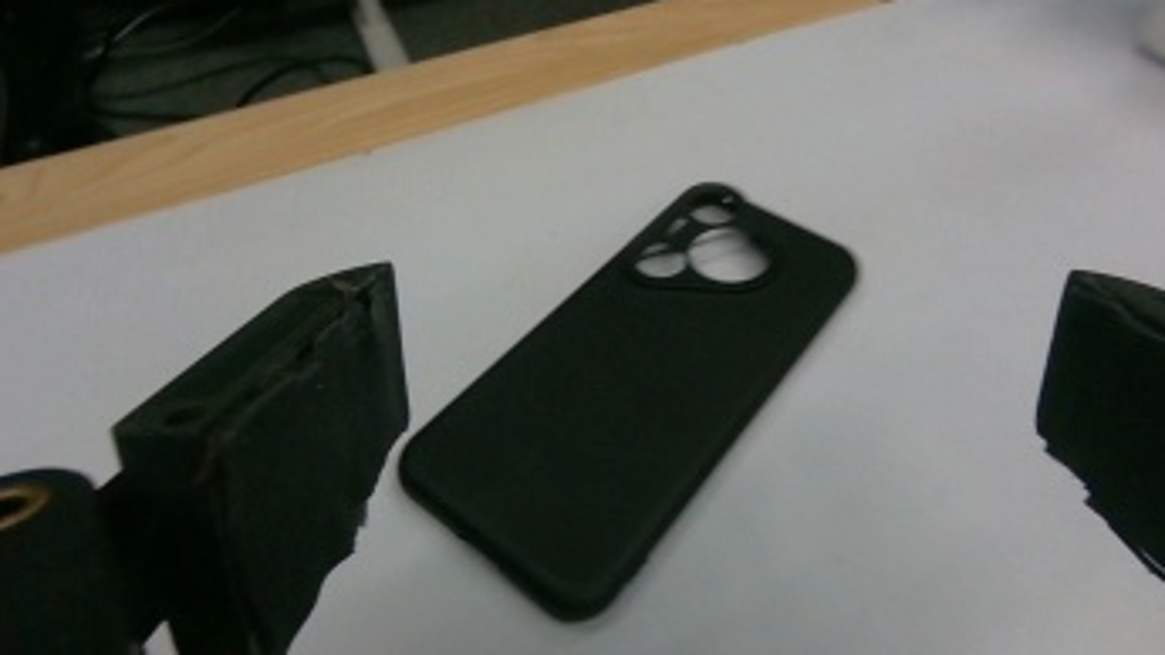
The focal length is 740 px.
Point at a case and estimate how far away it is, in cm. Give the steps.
Location: (633, 386)
Edge pixels: (554, 310), (725, 453)
Apparent span = sqrt((725 - 554)^2 + (453 - 310)^2) = 223 px
Actual span: about 7.5 cm
Distance = focal length * actual span / apparent span = 740 * 7.5 / 223 = 24.9 cm
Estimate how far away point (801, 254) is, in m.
0.27
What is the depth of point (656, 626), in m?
0.19
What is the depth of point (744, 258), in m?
0.27
